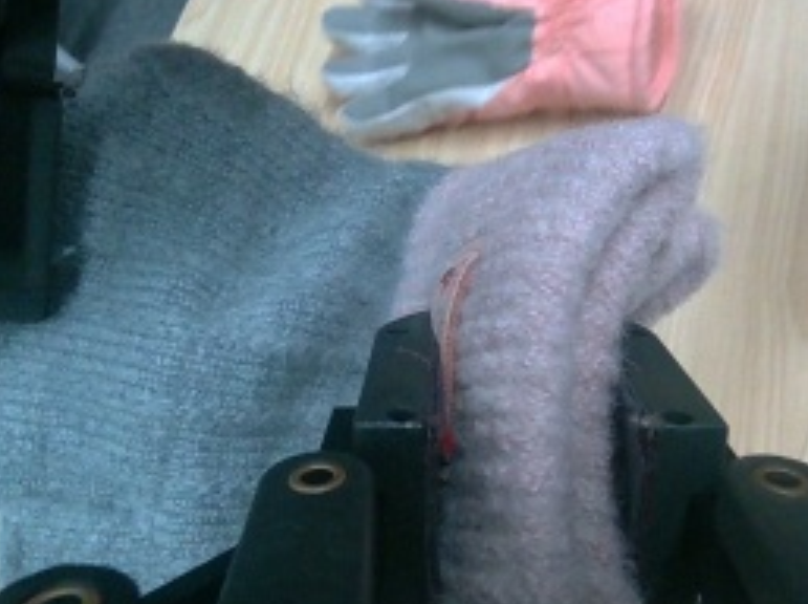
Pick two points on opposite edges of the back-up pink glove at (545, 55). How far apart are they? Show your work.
Physical size ≈ 19.7 cm
Opposite edges: (337, 55), (674, 55)
Apparent size = 674 - 337 = 337 px
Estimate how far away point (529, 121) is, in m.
0.374
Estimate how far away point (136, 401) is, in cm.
12.4
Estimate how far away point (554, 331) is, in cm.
8.6
